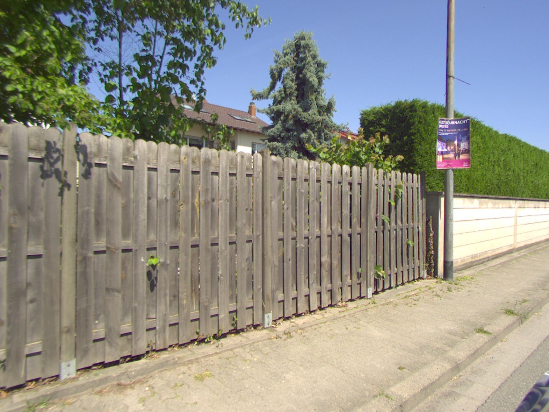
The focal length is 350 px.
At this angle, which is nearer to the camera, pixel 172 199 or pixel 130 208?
pixel 130 208

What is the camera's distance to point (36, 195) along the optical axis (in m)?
2.58

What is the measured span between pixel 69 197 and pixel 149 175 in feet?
2.16

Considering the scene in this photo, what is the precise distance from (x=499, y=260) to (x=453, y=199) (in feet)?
9.22

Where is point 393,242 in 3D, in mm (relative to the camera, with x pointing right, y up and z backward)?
(1907, -562, -5554)

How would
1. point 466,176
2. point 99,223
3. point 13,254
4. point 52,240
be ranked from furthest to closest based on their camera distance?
point 466,176 > point 99,223 > point 52,240 > point 13,254

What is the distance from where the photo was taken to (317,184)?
4.42 m

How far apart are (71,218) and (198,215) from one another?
1.08m

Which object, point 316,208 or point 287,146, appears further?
point 287,146

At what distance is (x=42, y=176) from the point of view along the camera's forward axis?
8.44ft

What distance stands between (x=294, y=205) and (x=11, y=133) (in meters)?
2.76

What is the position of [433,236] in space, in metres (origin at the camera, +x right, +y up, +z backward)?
(2.91, -0.54, -6.33)

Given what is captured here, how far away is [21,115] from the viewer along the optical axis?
3043mm

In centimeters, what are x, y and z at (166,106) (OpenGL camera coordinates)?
(-121, 107, -389)

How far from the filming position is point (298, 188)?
4189mm

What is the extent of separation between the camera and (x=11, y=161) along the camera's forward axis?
245 centimetres

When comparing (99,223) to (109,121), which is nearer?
(99,223)

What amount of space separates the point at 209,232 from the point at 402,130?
20.1 feet

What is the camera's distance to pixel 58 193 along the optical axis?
2.64 metres

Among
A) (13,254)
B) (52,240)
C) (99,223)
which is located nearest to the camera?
(13,254)

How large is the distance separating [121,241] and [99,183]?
497 mm

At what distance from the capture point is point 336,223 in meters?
4.59

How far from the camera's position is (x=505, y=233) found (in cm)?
916
